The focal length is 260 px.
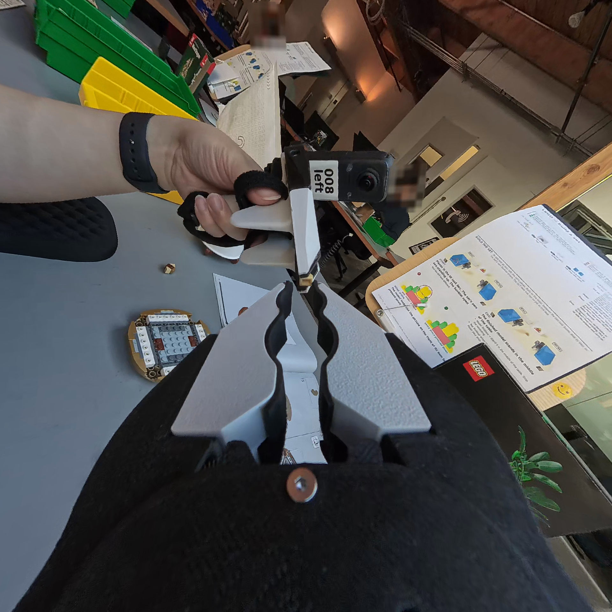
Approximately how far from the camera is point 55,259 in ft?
0.957

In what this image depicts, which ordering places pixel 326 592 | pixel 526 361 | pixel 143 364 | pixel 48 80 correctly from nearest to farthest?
1. pixel 326 592
2. pixel 143 364
3. pixel 526 361
4. pixel 48 80

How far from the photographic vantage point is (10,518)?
0.172m

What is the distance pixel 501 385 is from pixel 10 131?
0.519m

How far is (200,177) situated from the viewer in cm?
22.1

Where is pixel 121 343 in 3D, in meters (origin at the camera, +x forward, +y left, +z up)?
(0.287, 0.206, -0.042)

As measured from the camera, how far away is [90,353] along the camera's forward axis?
10.26 inches

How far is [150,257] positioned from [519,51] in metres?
5.261

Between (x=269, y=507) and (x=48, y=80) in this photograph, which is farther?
(x=48, y=80)

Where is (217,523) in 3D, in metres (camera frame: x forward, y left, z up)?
(0.045, 0.016, -0.038)

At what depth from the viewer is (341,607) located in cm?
3.7

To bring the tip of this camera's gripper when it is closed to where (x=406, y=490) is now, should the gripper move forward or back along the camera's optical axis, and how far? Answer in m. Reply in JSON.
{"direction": "back", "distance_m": 0.104}

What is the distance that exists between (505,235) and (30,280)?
28.10 inches

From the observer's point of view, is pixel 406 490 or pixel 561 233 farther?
pixel 561 233

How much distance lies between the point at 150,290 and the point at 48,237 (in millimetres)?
112

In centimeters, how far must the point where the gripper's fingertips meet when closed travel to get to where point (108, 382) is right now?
23.9

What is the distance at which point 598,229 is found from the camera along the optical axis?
9.821ft

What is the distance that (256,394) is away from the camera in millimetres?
72

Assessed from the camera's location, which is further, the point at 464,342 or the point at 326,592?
the point at 464,342

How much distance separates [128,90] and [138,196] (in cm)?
22.4

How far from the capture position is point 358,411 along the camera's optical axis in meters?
0.068

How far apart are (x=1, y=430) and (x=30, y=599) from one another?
24.4 centimetres

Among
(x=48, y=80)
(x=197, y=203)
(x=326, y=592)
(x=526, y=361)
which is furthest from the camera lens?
(x=48, y=80)

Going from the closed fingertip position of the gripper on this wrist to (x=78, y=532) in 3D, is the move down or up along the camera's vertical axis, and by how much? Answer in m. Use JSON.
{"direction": "down", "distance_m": 0.055}

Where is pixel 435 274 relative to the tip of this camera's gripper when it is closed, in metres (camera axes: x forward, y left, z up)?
(0.364, -0.262, 0.049)

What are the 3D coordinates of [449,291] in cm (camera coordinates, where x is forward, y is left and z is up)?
(50.0, -28.0, 2.9)

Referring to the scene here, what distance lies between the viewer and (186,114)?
556 millimetres
